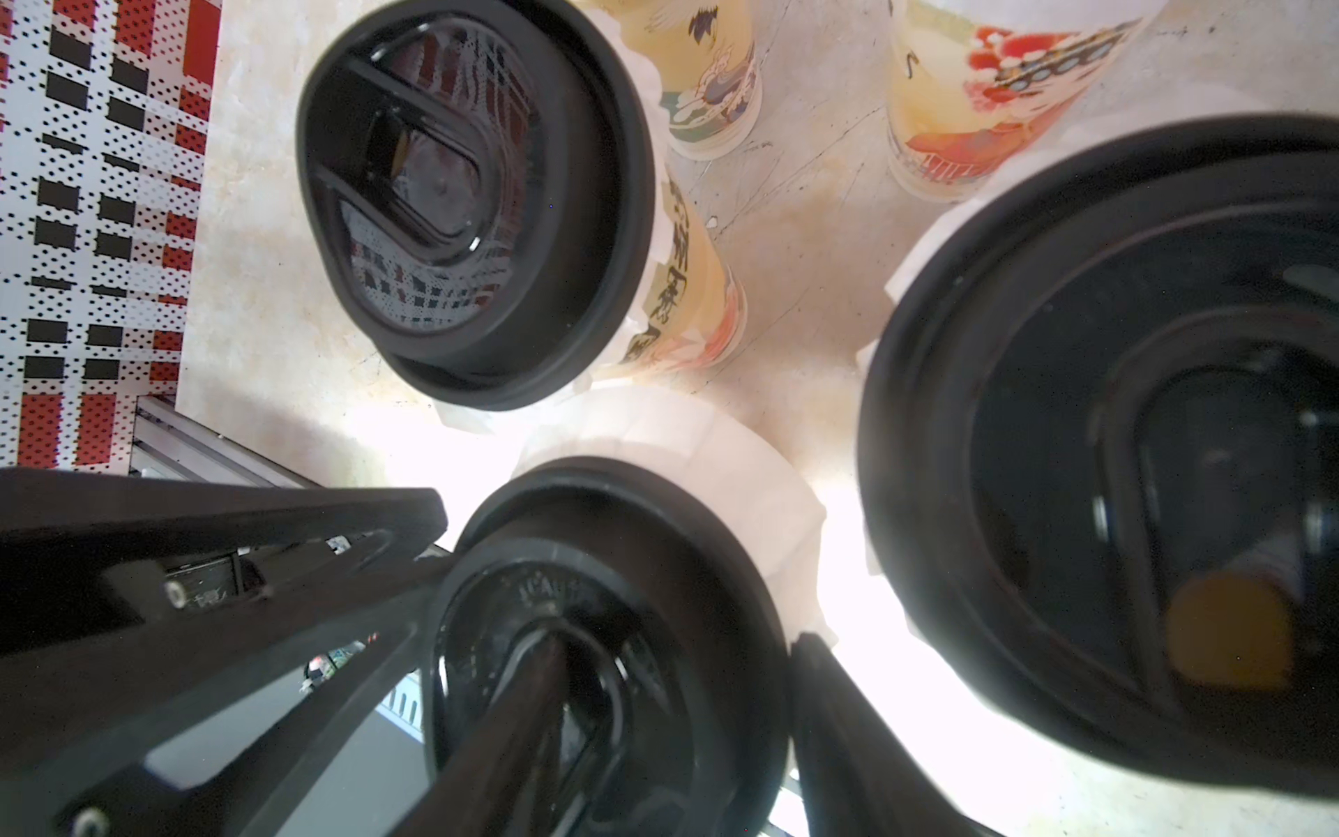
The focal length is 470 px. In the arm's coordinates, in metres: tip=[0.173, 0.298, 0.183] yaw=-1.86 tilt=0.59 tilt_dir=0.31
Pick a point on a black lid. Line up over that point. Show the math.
Black lid: pixel (579, 549)
Where the gripper would land: (677, 678)
Gap right in the image ≈ -0.013 m
Gap up in the image ≈ 0.026 m
Image right, in the arm's axes = (cos(yaw), sin(yaw)) = (cos(-1.86), sin(-1.86)) = (-0.285, -0.958)
Image up, in the arm's axes = (-sin(yaw), cos(yaw)) = (0.958, -0.285)
Move = gap right × image right + gap up × image up = -0.013 × (-0.285, -0.958) + 0.026 × (0.958, -0.285) = (0.029, 0.005) m
Goal = tip + move = (0.173, 0.298) + (0.029, 0.005) = (0.202, 0.303) m
Length of the move = √(0.029² + 0.005²) = 0.029 m
Lined up already (within 0.02 m)? 0.029 ≥ 0.02, so no
